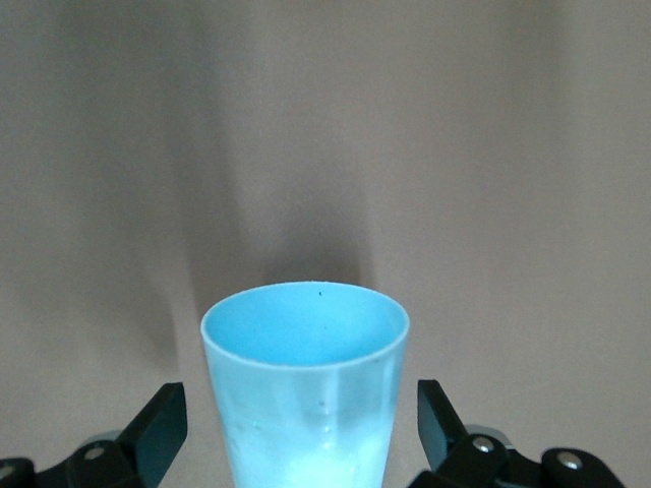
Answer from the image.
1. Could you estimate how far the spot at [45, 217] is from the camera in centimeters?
I'd say 15.5 centimeters.
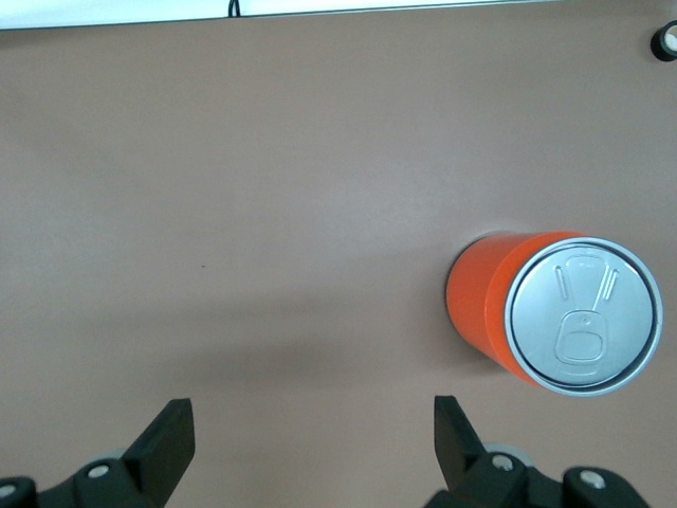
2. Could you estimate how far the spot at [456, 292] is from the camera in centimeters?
I'd say 56.2 centimeters.
